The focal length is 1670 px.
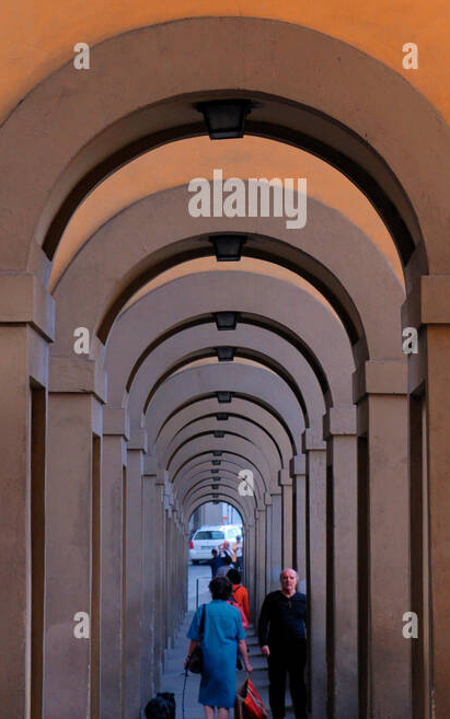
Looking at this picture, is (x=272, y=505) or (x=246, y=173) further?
(x=272, y=505)

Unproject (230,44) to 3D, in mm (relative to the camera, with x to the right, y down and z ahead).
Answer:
(28, -1629, 8553)

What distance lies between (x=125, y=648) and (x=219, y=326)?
3782 millimetres

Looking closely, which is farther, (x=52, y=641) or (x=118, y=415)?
(x=118, y=415)

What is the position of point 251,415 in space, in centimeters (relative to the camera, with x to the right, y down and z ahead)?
(48, 101, 3050)

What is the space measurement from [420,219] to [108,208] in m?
4.49

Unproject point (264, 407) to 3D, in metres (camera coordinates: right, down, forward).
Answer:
(0.63, 0.76, 26.65)

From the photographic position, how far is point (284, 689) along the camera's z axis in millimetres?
20483

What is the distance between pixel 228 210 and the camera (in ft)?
41.1

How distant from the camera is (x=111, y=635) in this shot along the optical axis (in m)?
14.5

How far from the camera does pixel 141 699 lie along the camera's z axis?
67.0 ft

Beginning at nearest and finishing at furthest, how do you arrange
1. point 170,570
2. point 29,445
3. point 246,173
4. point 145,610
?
1. point 29,445
2. point 246,173
3. point 145,610
4. point 170,570

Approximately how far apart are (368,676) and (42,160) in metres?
4.54

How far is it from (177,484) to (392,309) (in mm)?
32840

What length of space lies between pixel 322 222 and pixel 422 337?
453 cm

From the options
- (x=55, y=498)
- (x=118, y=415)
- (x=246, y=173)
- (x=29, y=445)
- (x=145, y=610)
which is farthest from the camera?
(x=145, y=610)

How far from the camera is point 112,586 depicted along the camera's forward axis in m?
14.6

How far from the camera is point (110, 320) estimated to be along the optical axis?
1265cm

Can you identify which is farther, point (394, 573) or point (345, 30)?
point (394, 573)

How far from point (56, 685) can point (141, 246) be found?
317 centimetres

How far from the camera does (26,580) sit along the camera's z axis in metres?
8.08

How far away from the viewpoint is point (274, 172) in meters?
12.6

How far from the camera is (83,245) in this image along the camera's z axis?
39.8 feet
